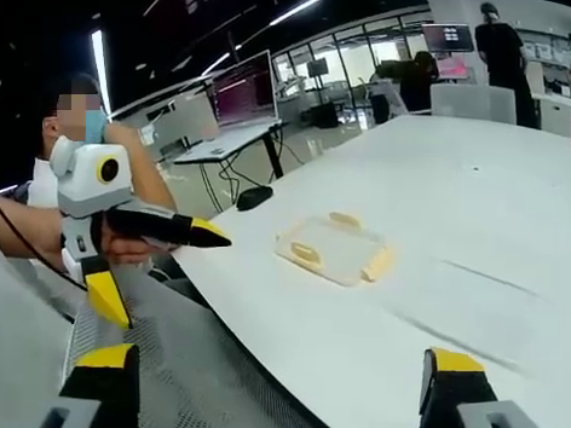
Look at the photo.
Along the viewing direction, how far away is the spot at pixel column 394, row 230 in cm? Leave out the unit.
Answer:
38.9
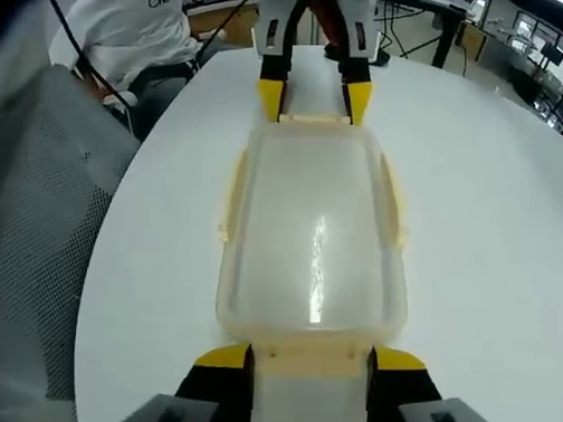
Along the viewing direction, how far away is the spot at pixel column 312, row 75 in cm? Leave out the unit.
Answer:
27.6
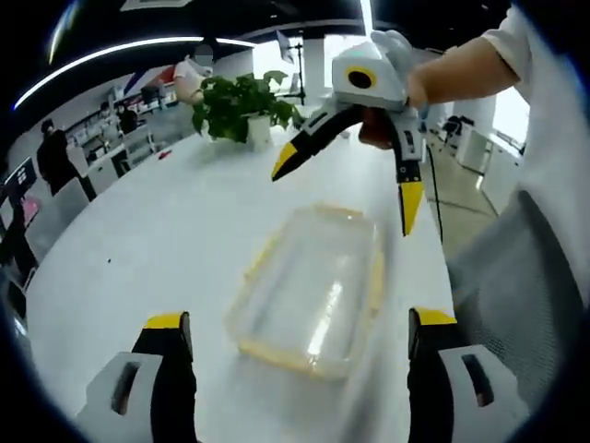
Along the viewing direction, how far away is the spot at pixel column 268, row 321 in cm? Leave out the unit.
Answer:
19.8
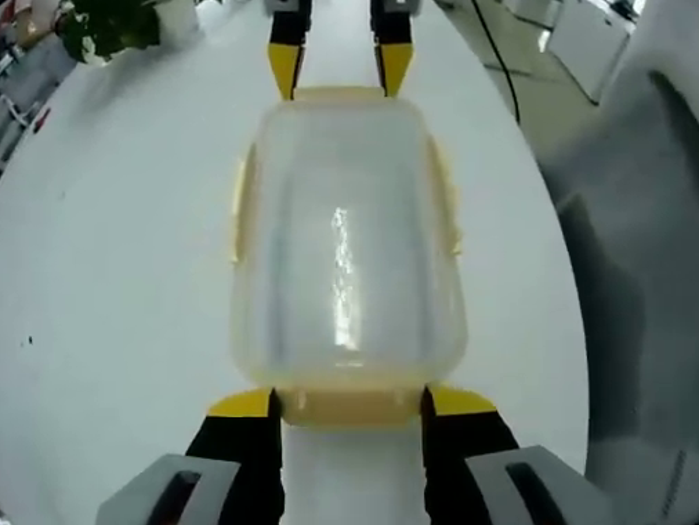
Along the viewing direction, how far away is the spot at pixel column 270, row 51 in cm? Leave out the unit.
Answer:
14.8
